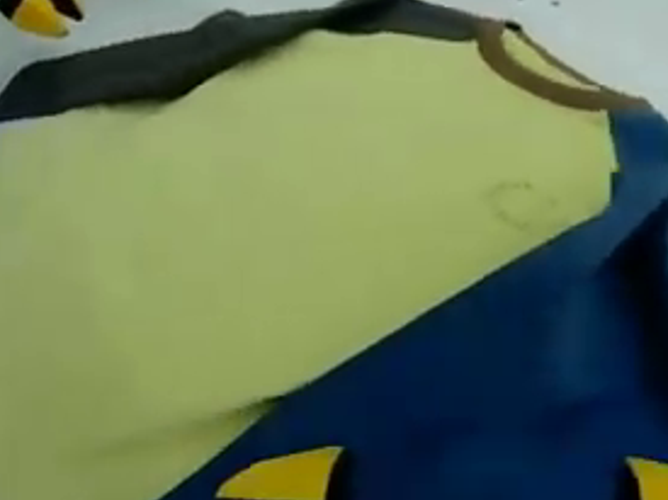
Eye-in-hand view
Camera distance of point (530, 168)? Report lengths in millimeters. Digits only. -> 251
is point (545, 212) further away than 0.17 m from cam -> yes
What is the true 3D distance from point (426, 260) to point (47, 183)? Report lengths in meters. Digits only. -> 0.23
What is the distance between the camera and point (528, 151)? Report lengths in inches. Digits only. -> 10
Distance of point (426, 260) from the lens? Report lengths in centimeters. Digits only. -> 22
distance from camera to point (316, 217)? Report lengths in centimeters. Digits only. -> 24
